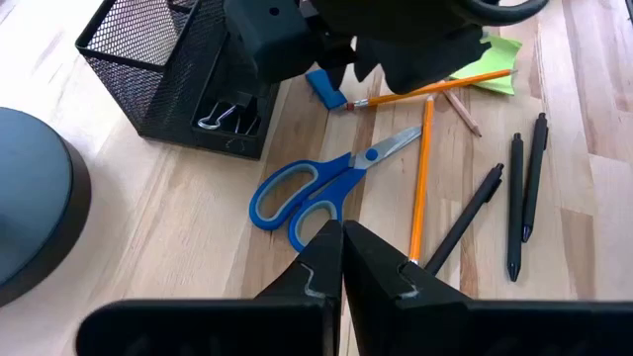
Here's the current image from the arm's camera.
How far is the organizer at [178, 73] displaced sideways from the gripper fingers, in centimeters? 10.4 centimeters to the left
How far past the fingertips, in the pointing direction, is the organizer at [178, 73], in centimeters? approximately 12.7 centimeters
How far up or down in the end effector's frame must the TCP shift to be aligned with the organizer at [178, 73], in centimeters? 5.0 centimeters up
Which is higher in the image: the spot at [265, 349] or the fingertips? the fingertips
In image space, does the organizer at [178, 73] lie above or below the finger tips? above
